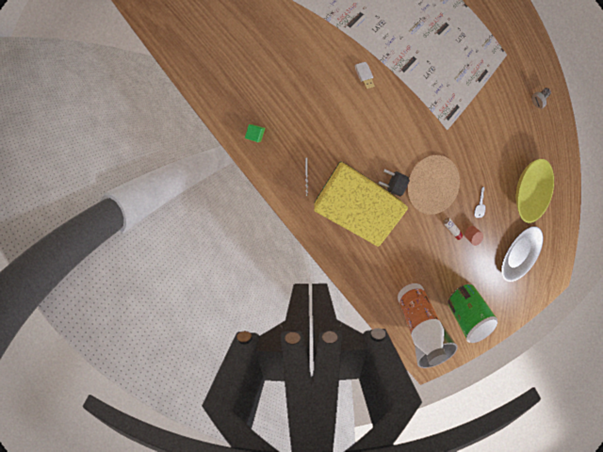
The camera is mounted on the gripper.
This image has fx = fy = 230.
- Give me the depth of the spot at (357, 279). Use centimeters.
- Roughly 39.7cm.
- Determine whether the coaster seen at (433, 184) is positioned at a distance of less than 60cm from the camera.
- yep
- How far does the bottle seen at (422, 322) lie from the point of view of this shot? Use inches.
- The depth is 12.4in.
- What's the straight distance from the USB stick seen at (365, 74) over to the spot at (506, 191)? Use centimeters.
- About 32.9cm, straight-line.
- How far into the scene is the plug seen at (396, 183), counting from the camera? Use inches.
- 11.7in from the camera.
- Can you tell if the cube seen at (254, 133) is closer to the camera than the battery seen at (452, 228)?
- yep
